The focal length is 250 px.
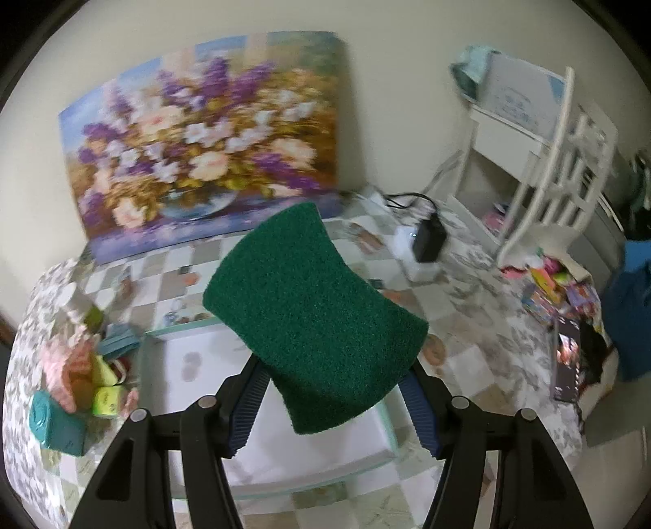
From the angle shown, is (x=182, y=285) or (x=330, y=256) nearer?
(x=330, y=256)

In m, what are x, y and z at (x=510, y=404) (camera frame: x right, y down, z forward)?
(0.263, 0.172, 0.264)

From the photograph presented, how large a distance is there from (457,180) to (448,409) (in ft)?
2.203

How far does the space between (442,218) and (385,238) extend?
0.189 meters

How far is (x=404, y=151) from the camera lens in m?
0.513

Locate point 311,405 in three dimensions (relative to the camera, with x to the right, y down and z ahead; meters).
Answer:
(-0.007, 0.048, 0.093)

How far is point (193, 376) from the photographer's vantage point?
0.281m

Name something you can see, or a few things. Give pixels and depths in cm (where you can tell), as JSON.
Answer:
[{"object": "charger", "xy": [427, 242], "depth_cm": 35.6}, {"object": "dark green scouring sponge", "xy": [313, 313], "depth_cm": 9.7}, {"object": "teal box", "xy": [53, 419]}, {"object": "pink knitted cloth", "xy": [67, 366]}, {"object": "white tray", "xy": [195, 358], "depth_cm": 29.7}, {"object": "flower painting", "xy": [204, 138], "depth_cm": 34.3}]

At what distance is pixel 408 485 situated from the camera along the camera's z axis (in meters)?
0.210

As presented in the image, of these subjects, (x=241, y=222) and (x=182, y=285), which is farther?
(x=241, y=222)

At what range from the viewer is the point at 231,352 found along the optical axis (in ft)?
1.012

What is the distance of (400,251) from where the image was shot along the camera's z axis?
1.453 ft

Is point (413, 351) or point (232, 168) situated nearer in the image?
point (413, 351)

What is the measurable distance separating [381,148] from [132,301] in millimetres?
609

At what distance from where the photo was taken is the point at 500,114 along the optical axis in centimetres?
35.4

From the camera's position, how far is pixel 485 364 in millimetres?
300

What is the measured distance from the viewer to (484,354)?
31.6cm

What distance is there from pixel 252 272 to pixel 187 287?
345mm
